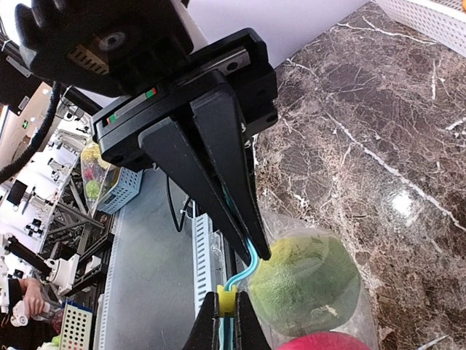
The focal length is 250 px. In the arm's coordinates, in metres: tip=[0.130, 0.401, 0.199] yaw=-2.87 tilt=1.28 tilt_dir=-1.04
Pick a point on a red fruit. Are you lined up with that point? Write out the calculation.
Red fruit: at (322, 340)
Going straight down, the gripper lands at: (294, 316)
Offset right in the picture ~ 0.013 m
Offset up in the picture ~ -0.017 m
Picture right, in the arm's axes = (cos(yaw), sin(yaw)) = (cos(-2.87), sin(-2.87)) = (-0.963, -0.268)
Picture up, in the arm's axes = (-sin(yaw), cos(yaw)) = (0.268, -0.963)
Move = offset right * picture right + offset up * picture up = 0.013 * (-0.963, -0.268) + (-0.017) * (0.268, -0.963) = (-0.017, 0.013) m
Goal = tip + move = (0.130, 0.401) + (-0.017, 0.013) = (0.113, 0.414) m
Length of the move = sqrt((-0.017)**2 + 0.013**2) = 0.021 m
Lined up (within 0.02 m)? 0.021 >= 0.02, so no
